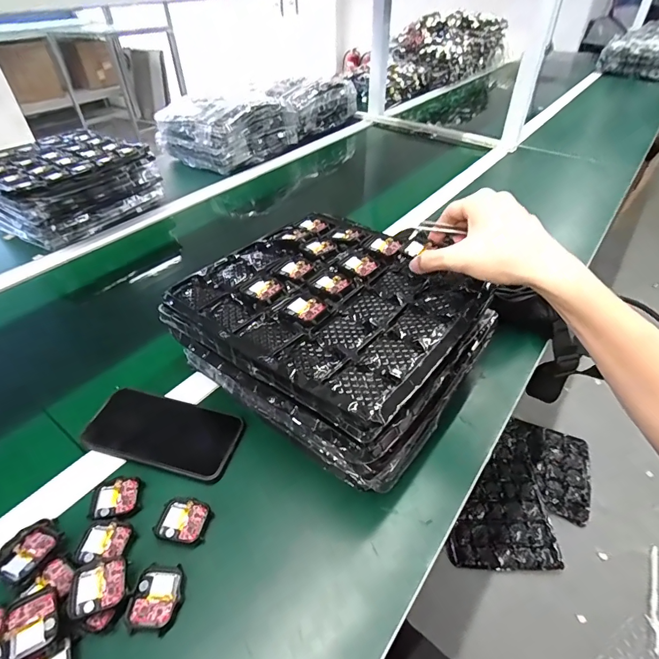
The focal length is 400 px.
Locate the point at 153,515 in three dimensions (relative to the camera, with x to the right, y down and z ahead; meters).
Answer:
(-0.165, 0.174, 0.375)

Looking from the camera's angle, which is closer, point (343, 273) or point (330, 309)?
point (330, 309)

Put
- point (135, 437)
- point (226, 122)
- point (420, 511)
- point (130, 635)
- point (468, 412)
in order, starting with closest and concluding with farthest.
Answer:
point (130, 635) → point (420, 511) → point (135, 437) → point (468, 412) → point (226, 122)

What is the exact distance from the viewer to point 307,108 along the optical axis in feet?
3.714

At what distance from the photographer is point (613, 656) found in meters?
0.850

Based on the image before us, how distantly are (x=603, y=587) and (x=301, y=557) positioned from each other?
3.199 ft

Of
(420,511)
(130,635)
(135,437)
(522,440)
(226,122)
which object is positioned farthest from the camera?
(522,440)

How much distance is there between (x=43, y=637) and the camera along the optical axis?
0.984 ft

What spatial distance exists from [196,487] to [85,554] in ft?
0.333

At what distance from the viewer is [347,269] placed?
464 millimetres

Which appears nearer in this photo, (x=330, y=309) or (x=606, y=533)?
(x=330, y=309)

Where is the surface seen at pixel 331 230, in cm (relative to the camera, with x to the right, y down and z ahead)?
(0.3, -13.5, 54.7)

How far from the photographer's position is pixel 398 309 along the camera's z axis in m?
0.413

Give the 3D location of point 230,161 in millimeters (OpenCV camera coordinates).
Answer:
(-242, -409, 979)

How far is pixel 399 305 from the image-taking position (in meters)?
0.417

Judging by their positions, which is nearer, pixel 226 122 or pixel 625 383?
pixel 625 383

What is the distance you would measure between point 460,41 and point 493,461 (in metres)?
1.648

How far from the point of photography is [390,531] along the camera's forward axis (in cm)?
36.7

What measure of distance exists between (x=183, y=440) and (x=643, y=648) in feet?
3.567

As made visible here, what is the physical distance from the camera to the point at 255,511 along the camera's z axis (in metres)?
0.381

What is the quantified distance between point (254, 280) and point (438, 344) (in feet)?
0.715

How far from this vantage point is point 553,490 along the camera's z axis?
110.1 centimetres

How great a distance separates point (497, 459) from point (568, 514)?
0.210m
